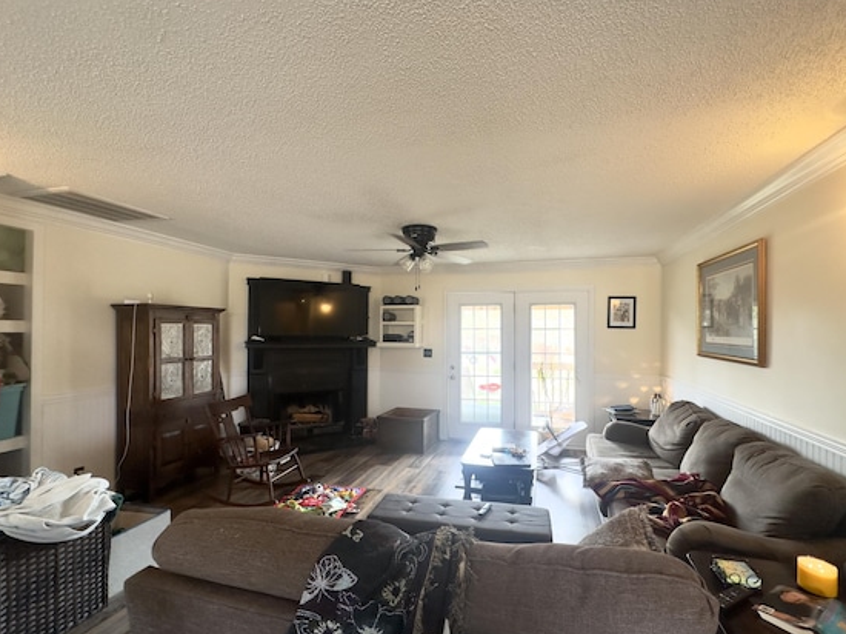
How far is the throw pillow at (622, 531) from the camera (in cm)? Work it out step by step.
Opposite edges: (579, 542), (664, 549)
True size parallel to the image plane ~ 31.3 cm
Size in pixels = sqrt((664 - 579)**2 + (549 - 542)**2) = 85 px
Focal length ~ 420 px
Distance = focal length * true size / size in pixels = 420 * 31.3 / 85 = 154.7 cm
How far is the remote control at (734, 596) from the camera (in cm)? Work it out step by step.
Opposite edges: (719, 607), (756, 589)
True size parallel to the image plane ~ 12.2 cm
Size in pixels = sqrt((756 - 719)**2 + (607 - 589)**2) = 41 px
Distance = focal length * true size / size in pixels = 420 * 12.2 / 41 = 125.0 cm
